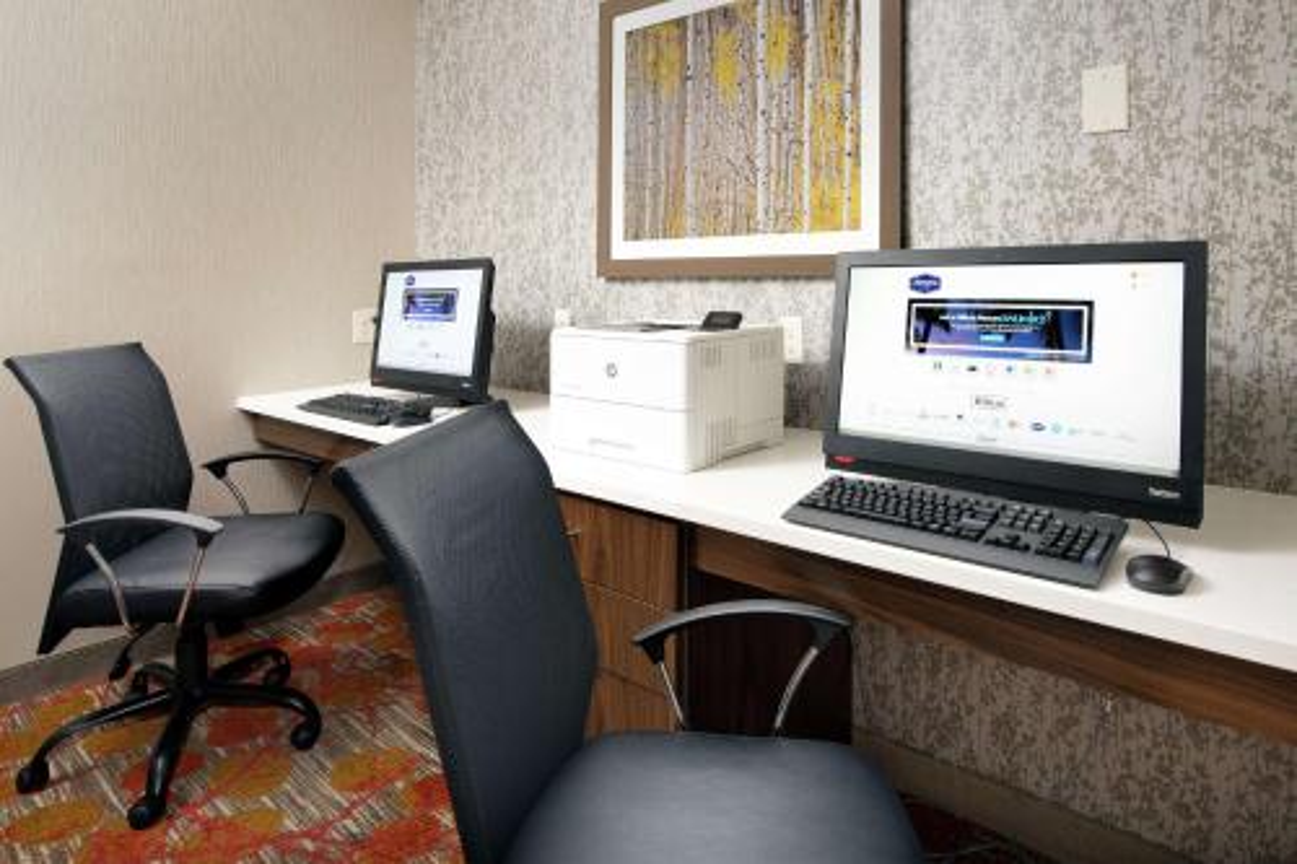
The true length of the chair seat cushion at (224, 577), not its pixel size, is 56 centimetres.
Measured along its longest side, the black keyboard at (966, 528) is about 44 centimetres.
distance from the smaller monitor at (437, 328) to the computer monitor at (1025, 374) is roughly 147 centimetres
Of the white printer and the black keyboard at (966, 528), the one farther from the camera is the white printer.
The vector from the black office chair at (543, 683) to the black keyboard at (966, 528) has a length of 60 centimetres.
